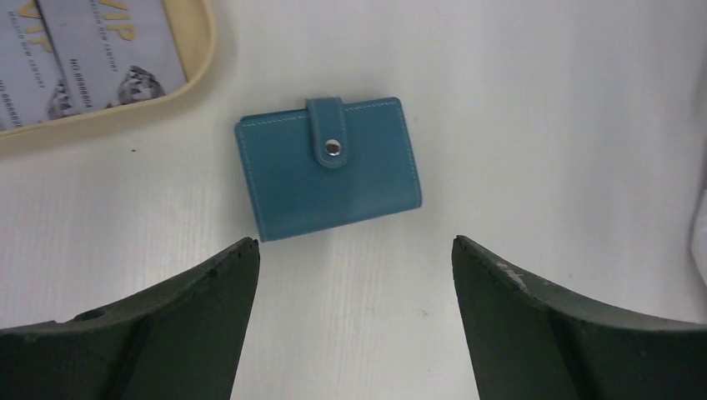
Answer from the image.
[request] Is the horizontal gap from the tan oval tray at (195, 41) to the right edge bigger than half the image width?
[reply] Yes.
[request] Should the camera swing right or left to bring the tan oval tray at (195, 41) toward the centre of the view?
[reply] Left.
